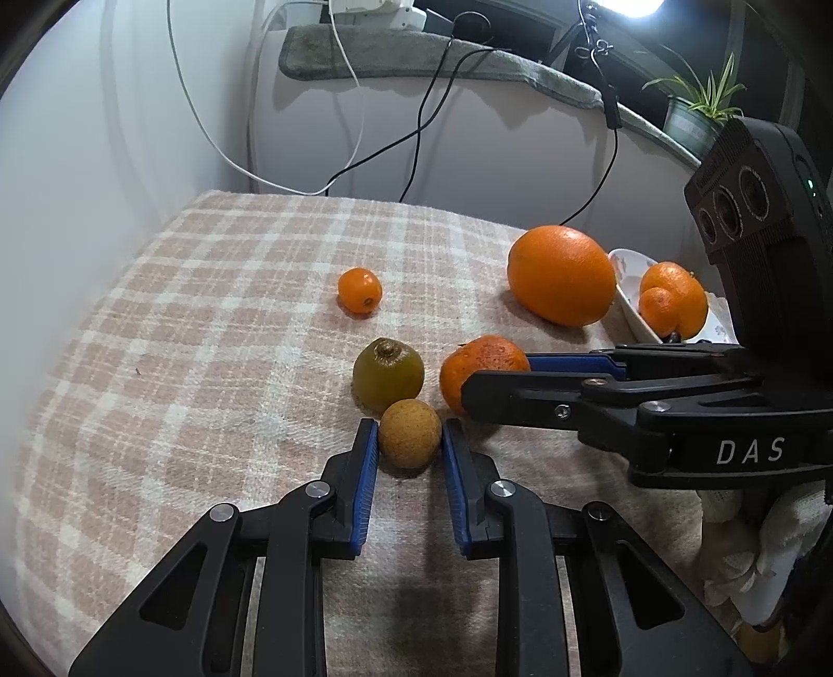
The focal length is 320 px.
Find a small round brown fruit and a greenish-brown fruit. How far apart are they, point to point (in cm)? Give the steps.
Small round brown fruit: pixel (409, 426), depth: about 11.1 cm
Greenish-brown fruit: pixel (389, 372), depth: about 12.9 cm
Gap across the image: about 2.0 cm
Depth gap = 12.9 - 11.1 = 1.8 cm
Straight-line distance = sqrt(gap across the image^2 + depth gap^2) = sqrt(2.0^2 + 1.8^2) = 2.7 cm
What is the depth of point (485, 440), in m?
0.141
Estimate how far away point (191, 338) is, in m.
0.145
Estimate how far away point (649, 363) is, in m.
0.113
